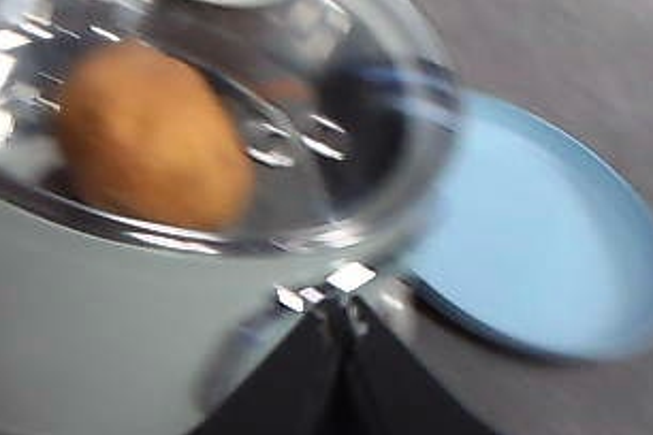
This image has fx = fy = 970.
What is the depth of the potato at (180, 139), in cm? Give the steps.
True span ~ 7.5 cm
Endpoints: (60, 110), (247, 156)
Span in pixels = sqrt((247 - 60)**2 + (156 - 110)**2) = 193 px
Depth = focal length * true span / span in pixels = 970 * 7.5 / 193 = 37.7 cm
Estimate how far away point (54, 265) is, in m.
0.28
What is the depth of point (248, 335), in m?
0.31
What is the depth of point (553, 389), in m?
0.48
